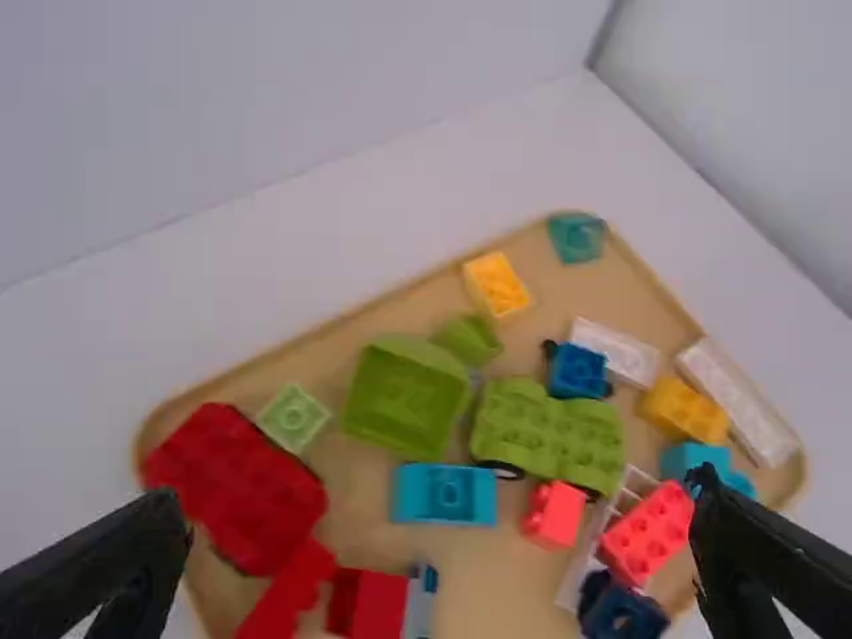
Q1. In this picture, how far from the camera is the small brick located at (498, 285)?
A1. About 368 millimeters

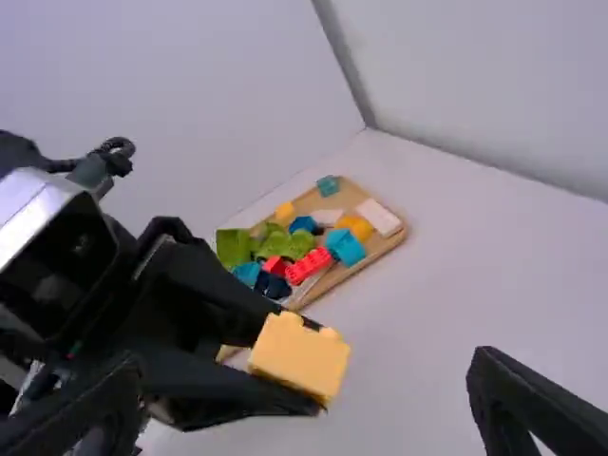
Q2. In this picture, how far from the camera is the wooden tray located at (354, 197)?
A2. About 635 millimeters

